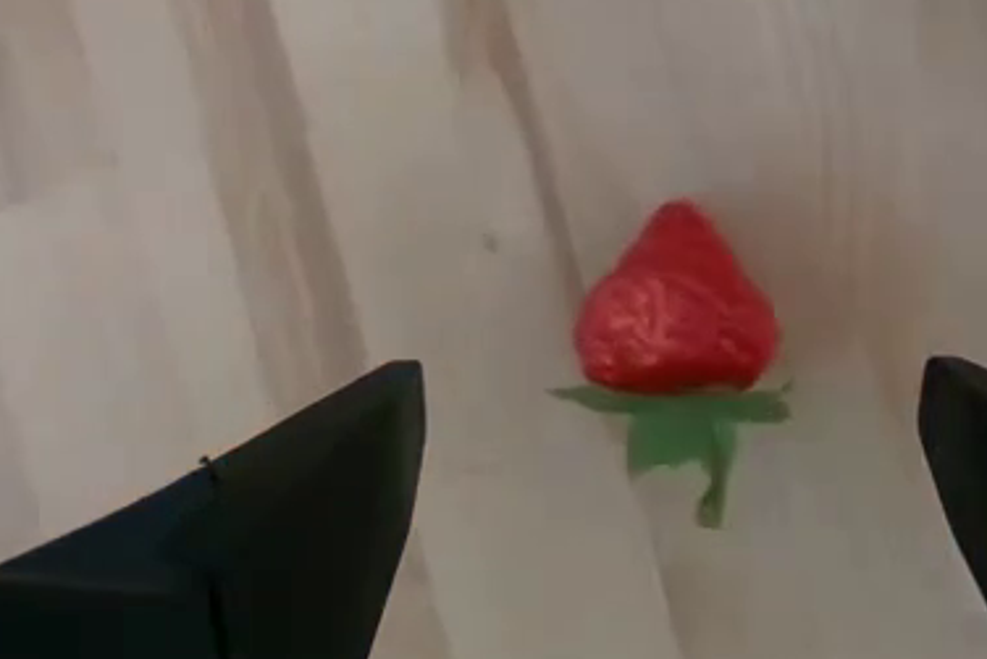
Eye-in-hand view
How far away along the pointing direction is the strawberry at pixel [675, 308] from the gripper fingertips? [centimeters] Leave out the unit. 2.0
